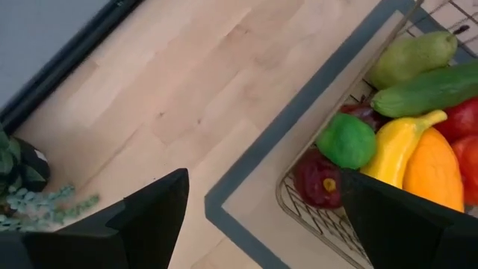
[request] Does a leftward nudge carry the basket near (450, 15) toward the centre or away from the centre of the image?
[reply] toward the centre
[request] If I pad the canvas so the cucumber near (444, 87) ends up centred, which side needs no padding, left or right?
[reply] left
